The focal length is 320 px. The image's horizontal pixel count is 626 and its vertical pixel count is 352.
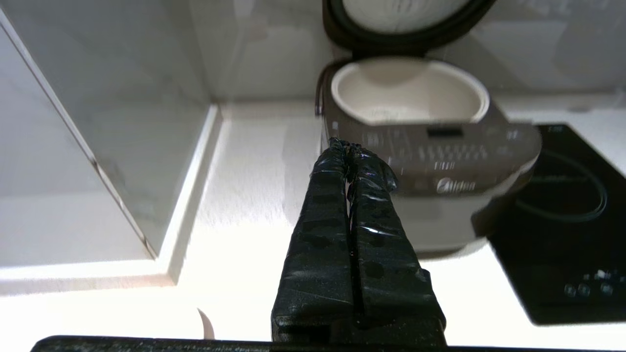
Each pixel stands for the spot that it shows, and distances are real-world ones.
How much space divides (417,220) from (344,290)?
0.322m

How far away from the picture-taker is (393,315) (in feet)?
0.223

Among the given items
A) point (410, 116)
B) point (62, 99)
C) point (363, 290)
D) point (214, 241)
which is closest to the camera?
point (363, 290)

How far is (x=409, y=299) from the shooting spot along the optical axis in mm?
71

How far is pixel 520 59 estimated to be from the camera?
672mm

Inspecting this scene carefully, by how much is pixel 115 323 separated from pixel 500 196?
490mm

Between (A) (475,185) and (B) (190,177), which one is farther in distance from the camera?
(B) (190,177)

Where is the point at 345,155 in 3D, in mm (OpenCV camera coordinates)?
(12, -11, 127)

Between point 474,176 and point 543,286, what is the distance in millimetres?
225

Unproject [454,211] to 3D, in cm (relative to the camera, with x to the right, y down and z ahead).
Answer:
(16.0, 3.5, 36.3)

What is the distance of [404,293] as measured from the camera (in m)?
0.072

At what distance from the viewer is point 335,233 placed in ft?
0.284

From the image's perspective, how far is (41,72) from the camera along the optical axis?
0.785ft

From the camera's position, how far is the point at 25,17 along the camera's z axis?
228 millimetres

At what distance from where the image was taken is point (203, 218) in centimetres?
52.1

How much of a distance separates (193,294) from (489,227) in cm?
40.1

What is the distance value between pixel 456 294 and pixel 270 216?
29.4cm

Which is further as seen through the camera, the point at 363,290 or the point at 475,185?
the point at 475,185

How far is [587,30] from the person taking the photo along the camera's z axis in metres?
0.634

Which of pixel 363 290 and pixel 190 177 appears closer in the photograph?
pixel 363 290

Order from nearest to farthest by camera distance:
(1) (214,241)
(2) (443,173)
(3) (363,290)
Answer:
(3) (363,290), (2) (443,173), (1) (214,241)

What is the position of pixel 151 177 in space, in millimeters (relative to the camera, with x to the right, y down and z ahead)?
(-210, -6, 408)

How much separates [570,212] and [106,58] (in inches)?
27.02
